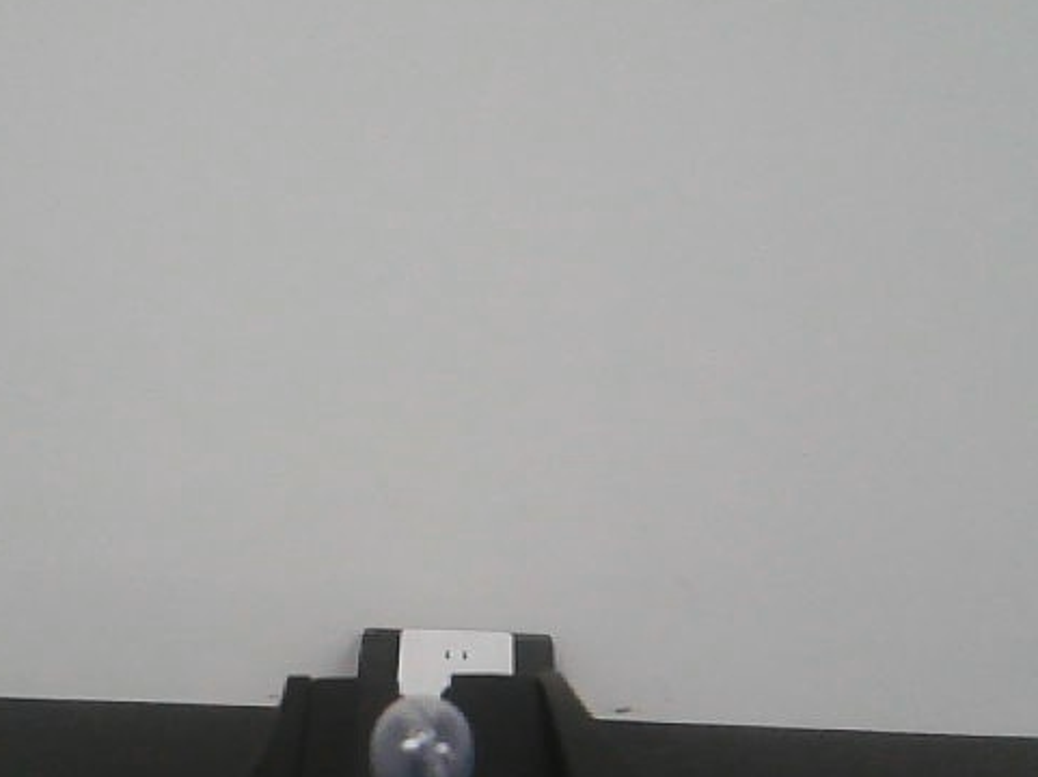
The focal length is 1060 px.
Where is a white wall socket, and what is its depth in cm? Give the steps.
Position in the image: (430, 655)
Opposite edges: (400, 661), (512, 665)
Span in the image = √((512 - 400)² + (665 - 661)²) = 112 px
True span ≈ 8.5 cm
Distance = focal length × true span / span in the image = 1060 × 8.5 / 112 = 80.4 cm
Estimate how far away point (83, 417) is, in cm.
81.4
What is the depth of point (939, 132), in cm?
75.0
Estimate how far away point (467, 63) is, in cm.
75.8
